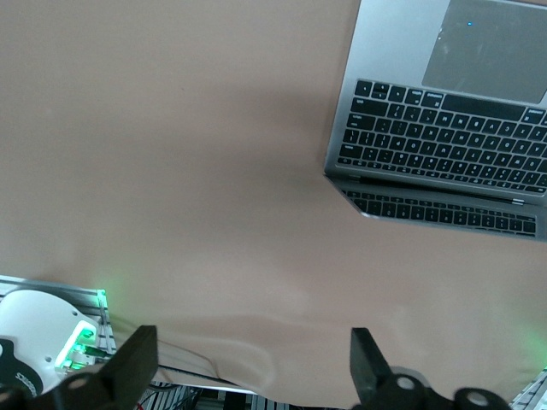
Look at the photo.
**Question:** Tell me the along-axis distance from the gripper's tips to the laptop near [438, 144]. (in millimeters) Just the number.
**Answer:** 240

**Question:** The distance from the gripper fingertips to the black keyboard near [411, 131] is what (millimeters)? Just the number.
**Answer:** 316

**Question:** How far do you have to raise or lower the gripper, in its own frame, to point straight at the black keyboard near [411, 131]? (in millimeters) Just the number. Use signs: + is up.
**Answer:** 132

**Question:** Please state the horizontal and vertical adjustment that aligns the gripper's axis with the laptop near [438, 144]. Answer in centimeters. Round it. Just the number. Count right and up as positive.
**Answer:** [20, 12]

